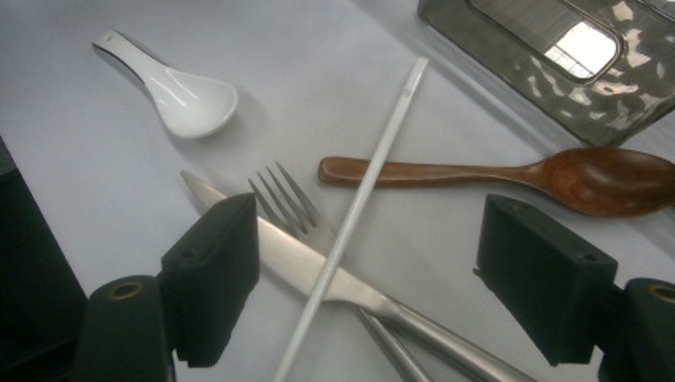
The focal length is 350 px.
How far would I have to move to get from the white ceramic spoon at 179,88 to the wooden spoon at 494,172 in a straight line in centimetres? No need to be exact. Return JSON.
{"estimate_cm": 19}

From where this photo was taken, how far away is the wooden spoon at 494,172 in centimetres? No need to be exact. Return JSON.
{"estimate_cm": 18}

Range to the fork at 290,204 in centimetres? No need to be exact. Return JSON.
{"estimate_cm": 19}

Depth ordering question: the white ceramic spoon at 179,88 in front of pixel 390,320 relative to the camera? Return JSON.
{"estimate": false}

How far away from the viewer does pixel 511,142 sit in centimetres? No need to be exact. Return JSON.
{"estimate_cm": 20}

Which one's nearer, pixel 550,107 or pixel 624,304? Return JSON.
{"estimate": "pixel 624,304"}

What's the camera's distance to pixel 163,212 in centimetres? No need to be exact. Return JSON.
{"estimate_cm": 19}

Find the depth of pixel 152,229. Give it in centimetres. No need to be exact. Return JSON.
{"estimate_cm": 19}

